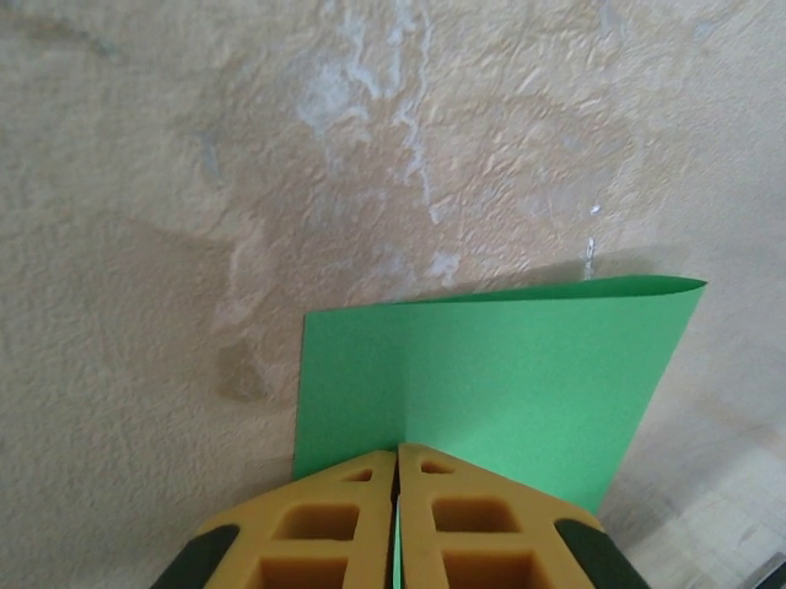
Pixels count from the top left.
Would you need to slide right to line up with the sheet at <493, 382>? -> Yes.
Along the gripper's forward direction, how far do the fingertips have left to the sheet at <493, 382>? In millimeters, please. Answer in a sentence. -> The axial distance from the jaws to the sheet at <493, 382> is 8 millimeters.
